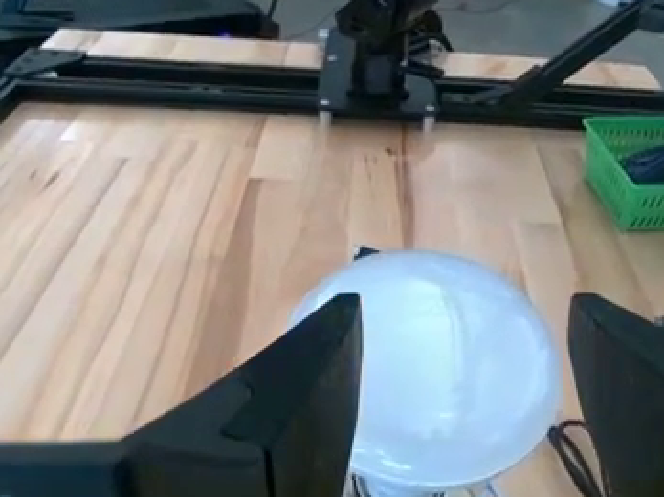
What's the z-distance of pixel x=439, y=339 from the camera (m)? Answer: Pixel x=439, y=339 sits about 0.207 m away.
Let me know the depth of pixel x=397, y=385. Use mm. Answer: Close to 197 mm.
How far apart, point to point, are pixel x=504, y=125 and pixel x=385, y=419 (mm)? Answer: Roughly 531 mm.
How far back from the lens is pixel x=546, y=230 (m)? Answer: Pixel x=546, y=230 sits about 0.524 m away.
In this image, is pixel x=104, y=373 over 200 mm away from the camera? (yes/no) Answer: Yes
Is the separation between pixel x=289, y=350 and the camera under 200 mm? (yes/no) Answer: Yes
